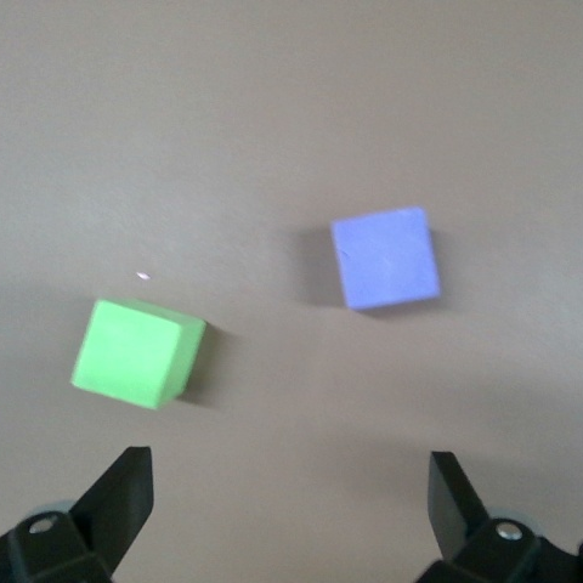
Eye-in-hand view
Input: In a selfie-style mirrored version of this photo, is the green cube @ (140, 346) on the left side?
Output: no
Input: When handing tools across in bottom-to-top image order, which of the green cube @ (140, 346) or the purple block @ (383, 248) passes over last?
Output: the purple block
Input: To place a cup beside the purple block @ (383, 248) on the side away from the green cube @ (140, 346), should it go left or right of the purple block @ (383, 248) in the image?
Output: right
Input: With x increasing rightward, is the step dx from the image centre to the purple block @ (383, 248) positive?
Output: yes
